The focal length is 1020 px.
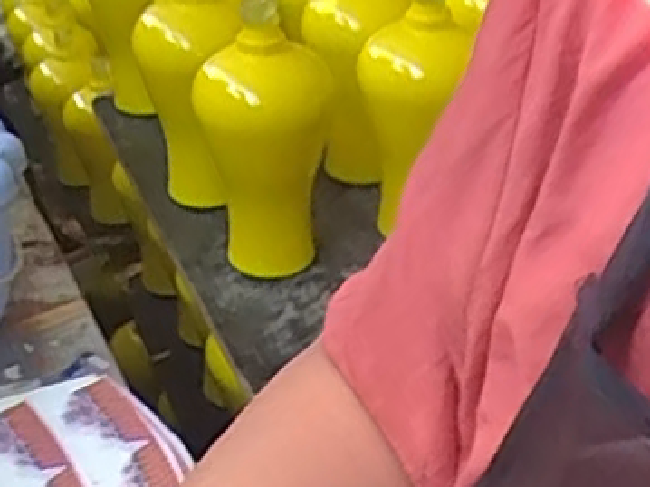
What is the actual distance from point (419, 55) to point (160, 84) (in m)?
0.243

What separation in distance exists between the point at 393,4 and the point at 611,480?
28.50 inches

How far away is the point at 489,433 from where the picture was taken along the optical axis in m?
0.290

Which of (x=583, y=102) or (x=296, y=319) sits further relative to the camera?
(x=296, y=319)

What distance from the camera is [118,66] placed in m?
1.095

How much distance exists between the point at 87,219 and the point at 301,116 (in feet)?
2.335

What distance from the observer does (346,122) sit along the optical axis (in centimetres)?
76.4

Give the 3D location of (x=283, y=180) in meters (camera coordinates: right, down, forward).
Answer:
(-0.031, -0.047, 0.759)

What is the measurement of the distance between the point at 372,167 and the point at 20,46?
119.9 cm

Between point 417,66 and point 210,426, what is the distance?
1.686 feet

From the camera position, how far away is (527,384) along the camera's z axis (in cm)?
27.3

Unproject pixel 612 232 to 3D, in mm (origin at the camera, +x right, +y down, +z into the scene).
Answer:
(70, -3, 253)

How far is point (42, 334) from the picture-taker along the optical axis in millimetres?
632

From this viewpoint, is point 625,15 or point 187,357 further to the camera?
point 187,357

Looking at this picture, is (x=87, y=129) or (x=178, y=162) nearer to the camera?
(x=178, y=162)

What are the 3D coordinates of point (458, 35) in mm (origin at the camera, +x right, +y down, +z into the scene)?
(100, -155, 776)

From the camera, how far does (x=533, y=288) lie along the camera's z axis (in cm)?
27.3

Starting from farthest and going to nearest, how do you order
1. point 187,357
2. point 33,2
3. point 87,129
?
1. point 33,2
2. point 87,129
3. point 187,357

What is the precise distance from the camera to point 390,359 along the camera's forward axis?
348mm

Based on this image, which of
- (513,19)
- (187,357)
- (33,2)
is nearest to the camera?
(513,19)

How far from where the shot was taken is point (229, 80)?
2.438 ft

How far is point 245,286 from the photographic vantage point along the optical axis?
80.3cm

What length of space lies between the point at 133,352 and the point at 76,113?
344 mm
